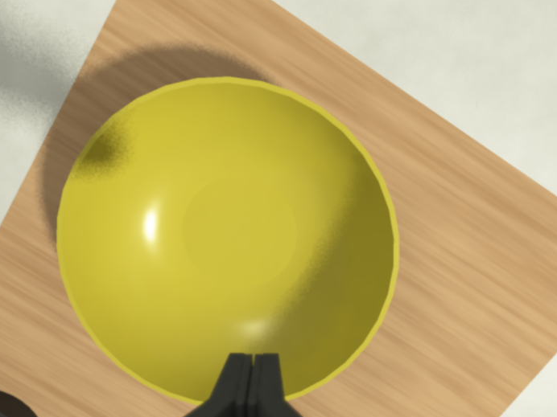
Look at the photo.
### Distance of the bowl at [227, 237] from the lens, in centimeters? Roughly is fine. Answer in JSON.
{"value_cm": 27}

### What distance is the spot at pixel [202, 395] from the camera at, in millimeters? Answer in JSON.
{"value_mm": 244}

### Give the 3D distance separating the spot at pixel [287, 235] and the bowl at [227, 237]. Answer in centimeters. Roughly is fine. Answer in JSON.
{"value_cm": 4}

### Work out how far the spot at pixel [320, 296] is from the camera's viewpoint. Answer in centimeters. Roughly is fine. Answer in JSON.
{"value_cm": 26}

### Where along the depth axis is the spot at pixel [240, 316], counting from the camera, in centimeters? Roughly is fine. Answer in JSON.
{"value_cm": 28}

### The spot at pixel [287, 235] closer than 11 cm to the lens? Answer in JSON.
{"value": false}

